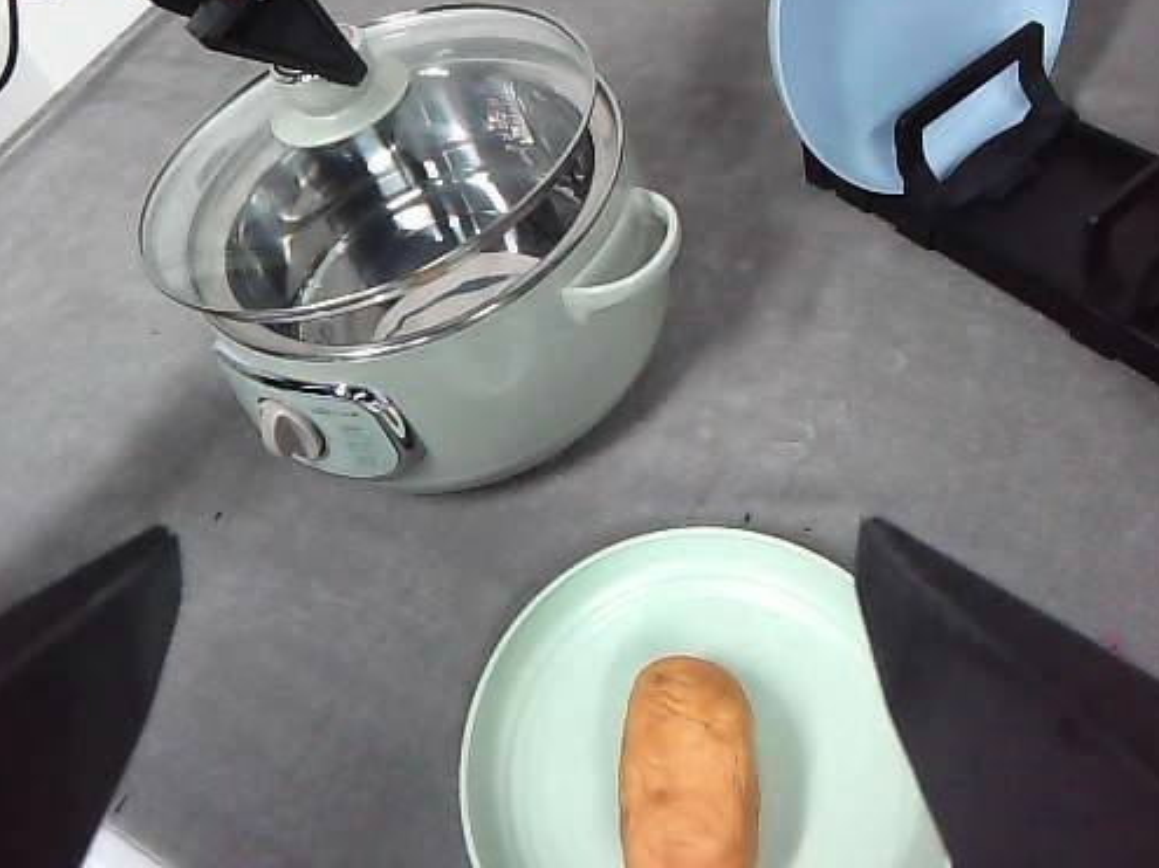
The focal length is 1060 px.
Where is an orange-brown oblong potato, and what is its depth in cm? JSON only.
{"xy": [687, 763], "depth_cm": 39.7}
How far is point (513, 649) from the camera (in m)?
0.483
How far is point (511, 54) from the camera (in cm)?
59.3
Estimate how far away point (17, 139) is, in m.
0.966
